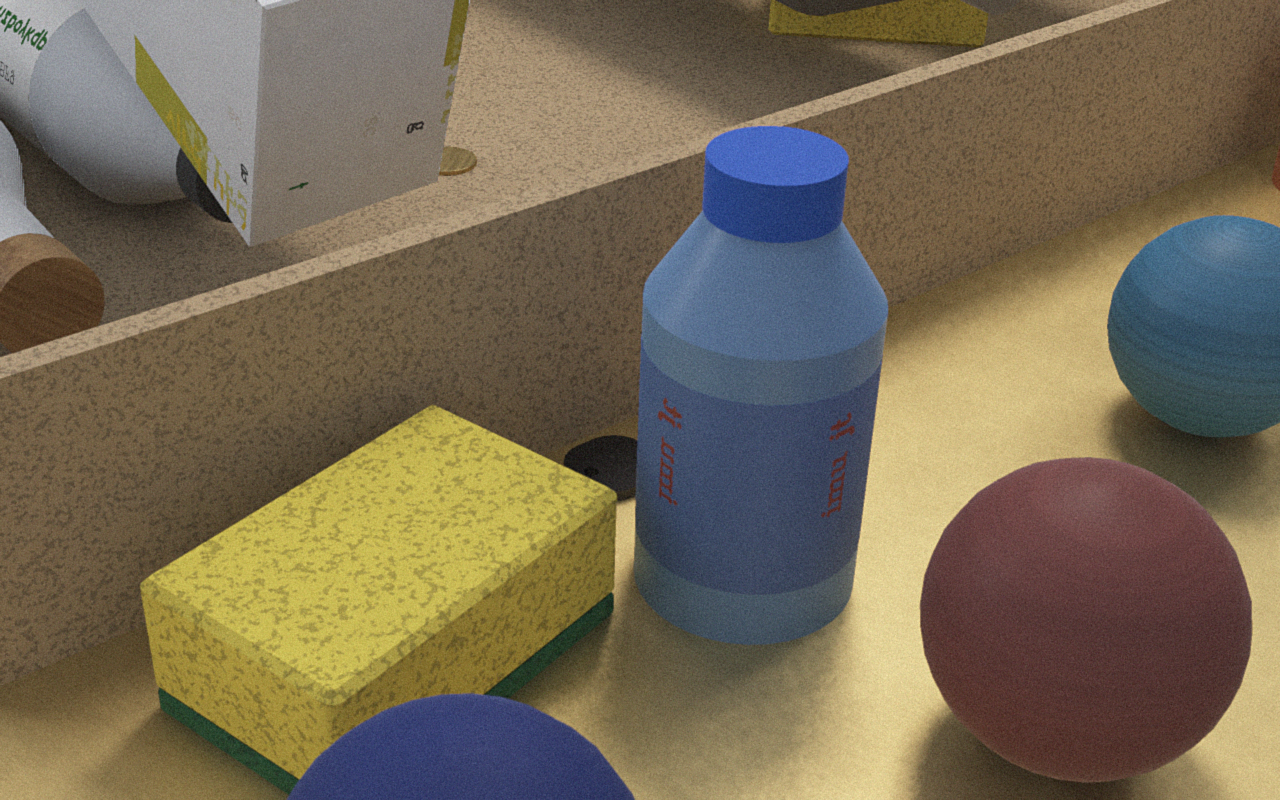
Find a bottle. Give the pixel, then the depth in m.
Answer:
(758, 397), 0.351 m

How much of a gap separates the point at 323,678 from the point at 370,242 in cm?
11.3

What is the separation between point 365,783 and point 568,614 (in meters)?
0.120

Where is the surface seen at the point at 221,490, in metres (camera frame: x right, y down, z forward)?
(-0.096, 0.021, 0.385)

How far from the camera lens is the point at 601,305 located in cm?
43.9

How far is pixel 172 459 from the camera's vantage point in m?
0.372

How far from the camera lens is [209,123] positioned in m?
0.464

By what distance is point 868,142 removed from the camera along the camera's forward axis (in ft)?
1.579

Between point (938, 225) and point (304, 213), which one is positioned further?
point (938, 225)

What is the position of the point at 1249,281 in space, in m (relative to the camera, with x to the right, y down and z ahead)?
(0.157, -0.031, 0.430)

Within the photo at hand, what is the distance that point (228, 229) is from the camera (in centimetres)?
54.9

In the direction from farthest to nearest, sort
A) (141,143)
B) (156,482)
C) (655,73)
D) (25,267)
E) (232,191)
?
(655,73), (141,143), (232,191), (25,267), (156,482)

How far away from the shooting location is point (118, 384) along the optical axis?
0.354 m

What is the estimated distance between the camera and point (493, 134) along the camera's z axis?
2.032 ft

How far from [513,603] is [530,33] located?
1.329 ft

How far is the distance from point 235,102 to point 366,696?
18.8cm

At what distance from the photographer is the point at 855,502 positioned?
381 millimetres

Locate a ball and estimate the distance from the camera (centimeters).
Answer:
(1086, 619), 31.5 centimeters

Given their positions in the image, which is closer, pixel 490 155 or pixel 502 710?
pixel 502 710
